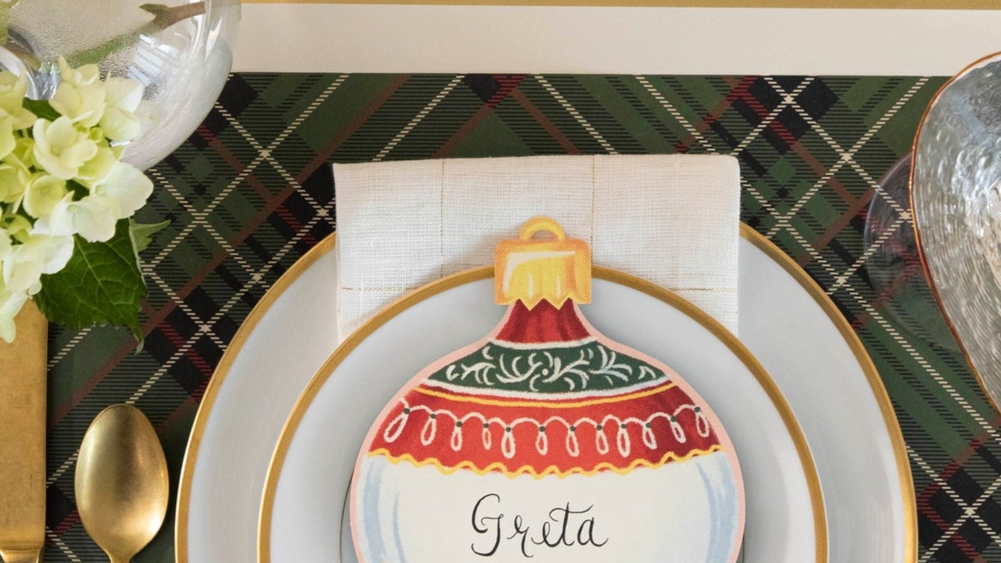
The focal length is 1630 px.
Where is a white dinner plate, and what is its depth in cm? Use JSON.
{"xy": [799, 377], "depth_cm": 60.6}
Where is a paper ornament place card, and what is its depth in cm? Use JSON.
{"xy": [547, 533], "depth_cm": 58.4}
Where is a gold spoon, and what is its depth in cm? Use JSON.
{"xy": [120, 534], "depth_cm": 61.1}
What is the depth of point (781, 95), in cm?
62.9
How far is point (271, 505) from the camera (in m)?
0.586
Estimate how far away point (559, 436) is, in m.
0.584
